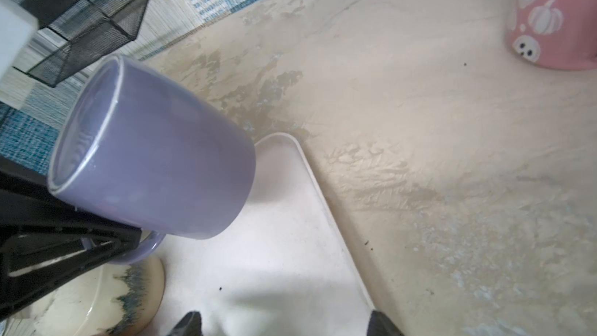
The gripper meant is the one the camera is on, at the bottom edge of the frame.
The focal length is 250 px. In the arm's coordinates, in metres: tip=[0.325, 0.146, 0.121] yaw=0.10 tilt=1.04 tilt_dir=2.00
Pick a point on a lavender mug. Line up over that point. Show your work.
Lavender mug: at (153, 161)
Spot straight below the gripper: (352, 328)
Gap right in the picture ≈ -0.051 m
Gap up in the picture ≈ 0.067 m
Picture right, in the arm's axes = (cos(yaw), sin(yaw)) = (cos(0.10), sin(0.10)) = (0.995, 0.100)
Picture up, in the arm's axes = (-sin(yaw), cos(yaw)) = (-0.100, 0.995)
Move = gap right * picture right + gap up * picture up = -0.051 * (0.995, 0.100) + 0.067 * (-0.100, 0.995) = (-0.057, 0.062) m
Goal = tip + move = (0.325, 0.146) + (-0.057, 0.062) = (0.268, 0.208) m
Length of the move = sqrt((-0.057)^2 + 0.062^2) = 0.084 m
Already lined up (within 0.02 m)? 0.084 >= 0.02, so no
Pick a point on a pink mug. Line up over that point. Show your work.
Pink mug: at (575, 15)
Spot straight below the gripper: (352, 328)
Gap right in the picture ≈ 0.159 m
Gap up in the picture ≈ 0.144 m
Picture right, in the arm's axes = (cos(yaw), sin(yaw)) = (cos(0.10), sin(0.10)) = (0.995, 0.100)
Picture up, in the arm's axes = (-sin(yaw), cos(yaw)) = (-0.100, 0.995)
Move = gap right * picture right + gap up * picture up = 0.159 * (0.995, 0.100) + 0.144 * (-0.100, 0.995) = (0.144, 0.159) m
Goal = tip + move = (0.325, 0.146) + (0.144, 0.159) = (0.469, 0.305) m
Length of the move = sqrt(0.144^2 + 0.159^2) = 0.215 m
Already lined up (within 0.02 m)? 0.215 >= 0.02, so no
